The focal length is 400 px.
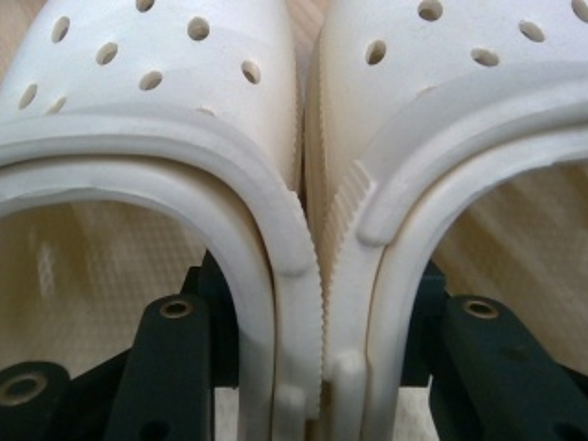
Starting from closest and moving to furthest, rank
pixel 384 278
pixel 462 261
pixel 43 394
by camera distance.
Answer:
pixel 43 394
pixel 384 278
pixel 462 261

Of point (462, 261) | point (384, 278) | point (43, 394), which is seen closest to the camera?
point (43, 394)

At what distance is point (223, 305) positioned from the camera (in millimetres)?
76

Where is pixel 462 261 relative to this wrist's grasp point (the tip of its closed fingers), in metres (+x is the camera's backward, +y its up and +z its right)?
(-0.069, -0.012, 0.073)

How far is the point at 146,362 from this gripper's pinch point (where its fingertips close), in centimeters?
6.2

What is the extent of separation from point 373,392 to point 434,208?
0.037 m

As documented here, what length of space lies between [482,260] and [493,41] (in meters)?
0.114

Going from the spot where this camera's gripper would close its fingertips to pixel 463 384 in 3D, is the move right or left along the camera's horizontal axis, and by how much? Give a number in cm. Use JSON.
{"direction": "right", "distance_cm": 2.4}

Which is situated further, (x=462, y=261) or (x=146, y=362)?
(x=462, y=261)

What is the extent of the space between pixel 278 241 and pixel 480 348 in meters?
0.036

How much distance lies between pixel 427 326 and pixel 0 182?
8.0cm

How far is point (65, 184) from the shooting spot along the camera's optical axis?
6.3 cm

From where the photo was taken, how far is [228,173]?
65 mm

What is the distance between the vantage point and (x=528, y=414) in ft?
0.165

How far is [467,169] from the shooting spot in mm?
68

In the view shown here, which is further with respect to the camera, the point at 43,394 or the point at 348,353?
the point at 348,353

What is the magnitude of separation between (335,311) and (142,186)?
0.133 ft

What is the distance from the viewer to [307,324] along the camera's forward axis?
0.074m

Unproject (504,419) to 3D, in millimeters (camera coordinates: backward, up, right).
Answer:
(-51, -25, 26)

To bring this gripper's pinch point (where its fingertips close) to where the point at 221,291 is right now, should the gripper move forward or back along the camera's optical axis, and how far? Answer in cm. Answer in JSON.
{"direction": "back", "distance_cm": 3.7}

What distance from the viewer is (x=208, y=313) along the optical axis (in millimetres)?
71

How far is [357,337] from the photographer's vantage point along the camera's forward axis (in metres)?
0.076

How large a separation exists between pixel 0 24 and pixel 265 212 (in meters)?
0.255

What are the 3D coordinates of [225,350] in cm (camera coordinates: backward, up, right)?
(-7.8, -2.5, -1.4)

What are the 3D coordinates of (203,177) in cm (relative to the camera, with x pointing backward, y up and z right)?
(-6.6, 0.7, -1.5)

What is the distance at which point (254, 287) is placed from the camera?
0.232ft

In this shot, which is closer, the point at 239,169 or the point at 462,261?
the point at 239,169
